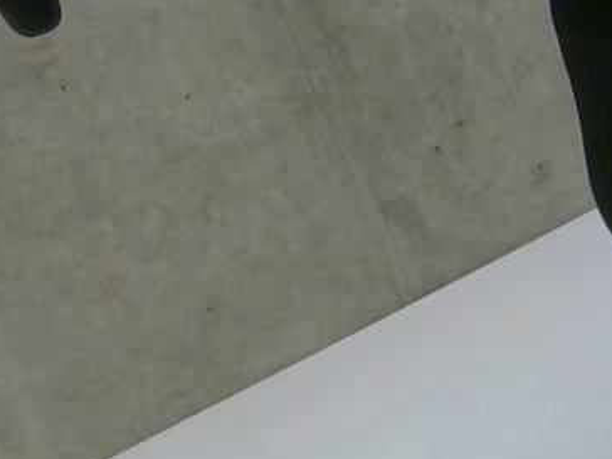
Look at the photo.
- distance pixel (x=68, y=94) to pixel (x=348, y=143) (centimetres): 29.9
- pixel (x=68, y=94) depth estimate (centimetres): 64.5
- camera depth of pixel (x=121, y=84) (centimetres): 65.5
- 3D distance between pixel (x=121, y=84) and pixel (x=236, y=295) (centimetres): 25.4
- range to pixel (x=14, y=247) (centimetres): 66.1
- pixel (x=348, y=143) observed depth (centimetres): 72.6
